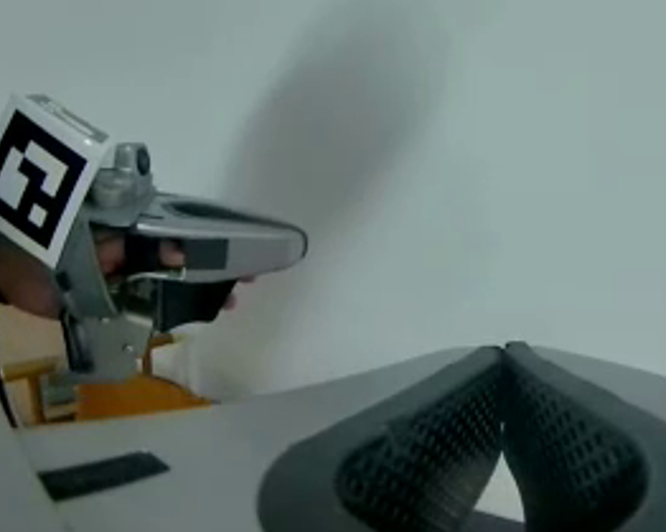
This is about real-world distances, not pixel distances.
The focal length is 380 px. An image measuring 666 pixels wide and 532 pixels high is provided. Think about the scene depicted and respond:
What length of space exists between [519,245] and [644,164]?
222 mm

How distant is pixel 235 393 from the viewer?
89.1cm

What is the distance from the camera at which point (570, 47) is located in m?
0.432

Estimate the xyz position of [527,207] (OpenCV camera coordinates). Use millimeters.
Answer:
(276, -76, 508)

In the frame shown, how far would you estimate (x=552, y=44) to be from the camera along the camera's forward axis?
448 millimetres

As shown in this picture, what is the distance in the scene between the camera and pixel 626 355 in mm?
450

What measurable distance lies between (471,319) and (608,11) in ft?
1.766

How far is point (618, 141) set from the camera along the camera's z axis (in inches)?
16.24

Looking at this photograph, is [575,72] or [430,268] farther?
[430,268]

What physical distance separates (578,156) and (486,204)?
159 millimetres

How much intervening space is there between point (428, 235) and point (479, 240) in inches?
3.33

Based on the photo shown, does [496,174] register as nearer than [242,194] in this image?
Yes

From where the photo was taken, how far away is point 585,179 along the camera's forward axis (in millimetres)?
450

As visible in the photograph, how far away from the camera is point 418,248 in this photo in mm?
619

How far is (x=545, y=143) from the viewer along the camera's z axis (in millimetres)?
479

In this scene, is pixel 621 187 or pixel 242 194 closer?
pixel 621 187

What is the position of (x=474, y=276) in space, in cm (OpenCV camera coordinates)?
(20.8, 2.2, 56.9)

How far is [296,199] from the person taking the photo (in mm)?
761

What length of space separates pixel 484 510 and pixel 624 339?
36.3 centimetres

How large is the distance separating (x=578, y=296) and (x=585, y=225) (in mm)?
105

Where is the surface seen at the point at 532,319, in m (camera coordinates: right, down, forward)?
(0.280, 0.091, 0.524)
